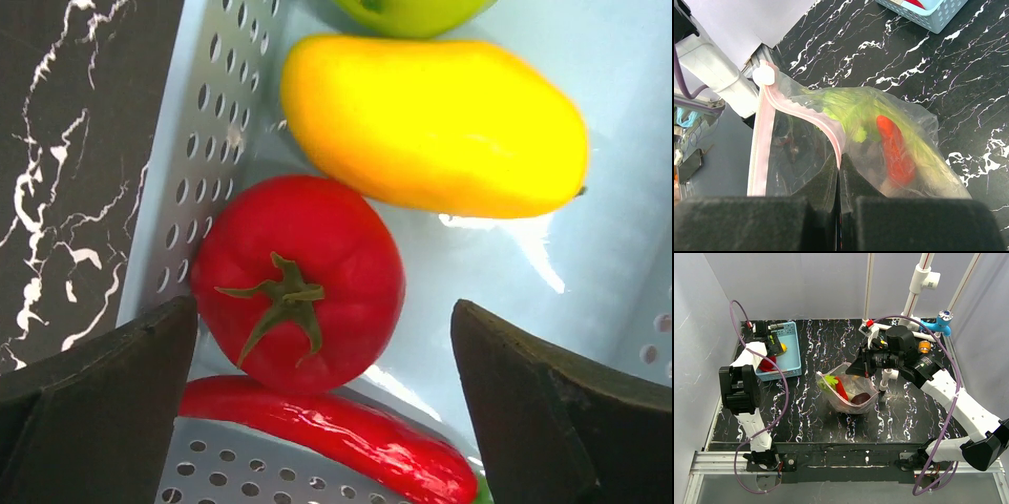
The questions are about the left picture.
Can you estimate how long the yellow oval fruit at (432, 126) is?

Looks like 109 mm.

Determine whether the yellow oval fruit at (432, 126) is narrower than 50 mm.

No

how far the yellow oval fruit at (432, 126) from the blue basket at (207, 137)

Best guess: 76 mm.

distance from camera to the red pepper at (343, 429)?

Close to 200 mm.

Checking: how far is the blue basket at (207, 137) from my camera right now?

It's about 150 mm away.

